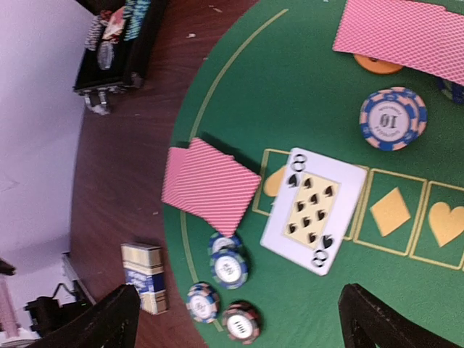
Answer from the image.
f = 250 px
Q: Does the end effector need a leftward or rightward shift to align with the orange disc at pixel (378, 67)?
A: right
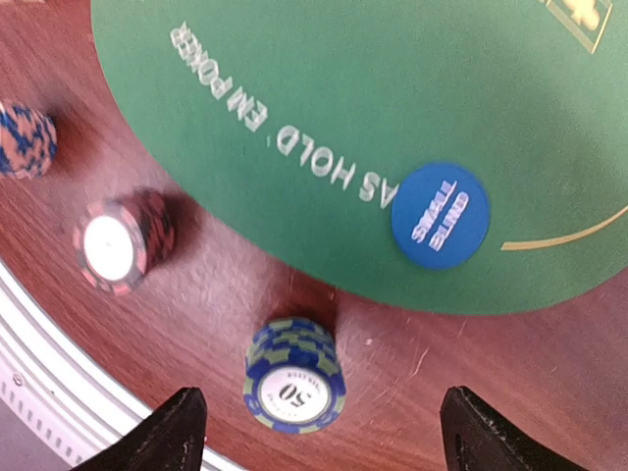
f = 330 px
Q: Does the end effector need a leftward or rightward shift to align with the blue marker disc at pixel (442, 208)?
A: right
